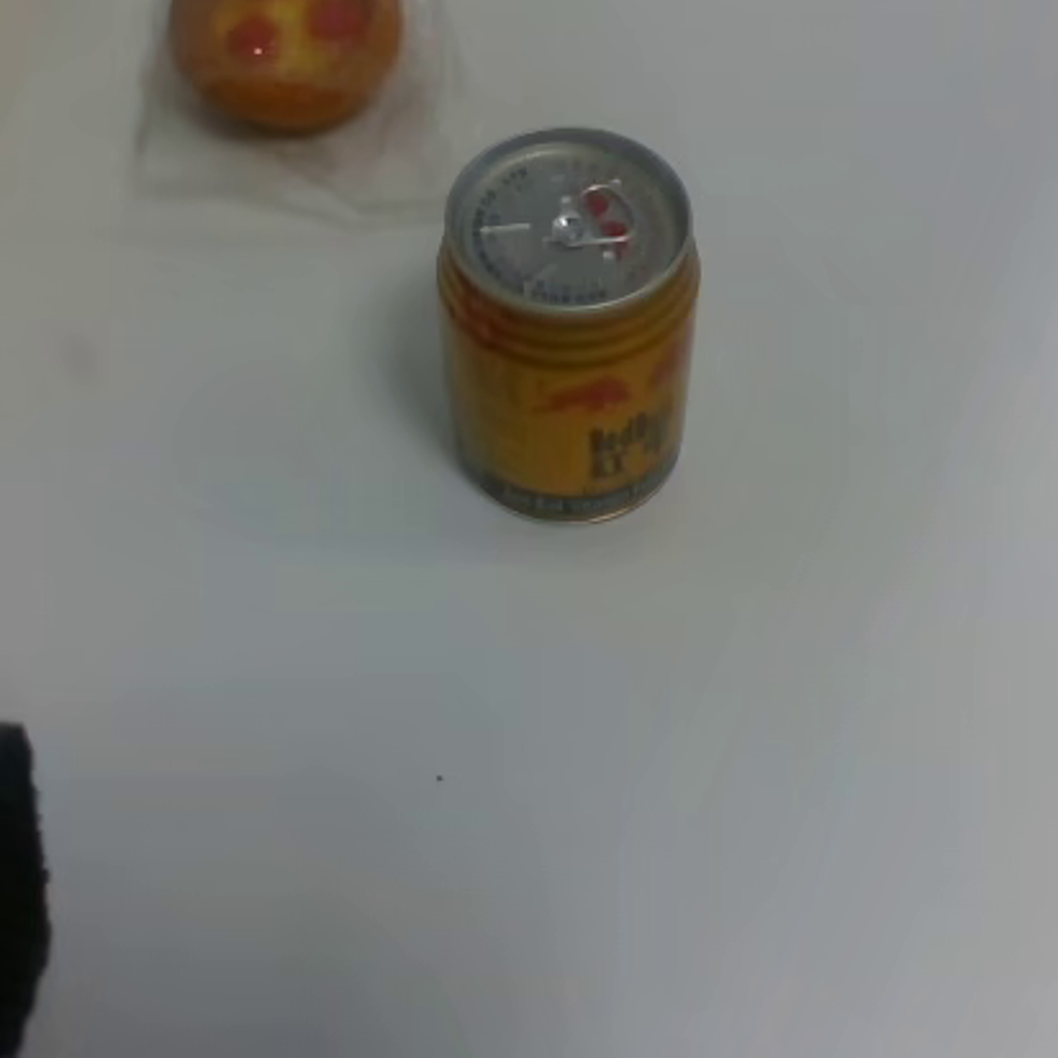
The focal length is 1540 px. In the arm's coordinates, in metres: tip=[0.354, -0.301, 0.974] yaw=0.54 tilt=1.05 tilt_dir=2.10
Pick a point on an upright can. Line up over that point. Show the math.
Upright can: pixel (571, 327)
Where the gripper would land: below the picture
Offset right in the picture ≈ -0.007 m
Offset up in the picture ≈ 0.193 m
Picture right, in the arm's axes = (cos(yaw), sin(yaw)) = (cos(0.54), sin(0.54)) = (0.858, 0.514)
Picture up, in the arm's axes = (-sin(yaw), cos(yaw)) = (-0.514, 0.858)
Move = offset right × picture right + offset up × picture up = -0.007 × (0.858, 0.514) + 0.193 × (-0.514, 0.858) = (-0.105, 0.162) m
Target = tip + move = (0.354, -0.301) + (-0.105, 0.162) = (0.249, -0.139) m
Length of the move = √((-0.105)² + 0.162²) = 0.193 m
Lined up before the move (within 0.02 m)? 0.193 ≥ 0.02, so no
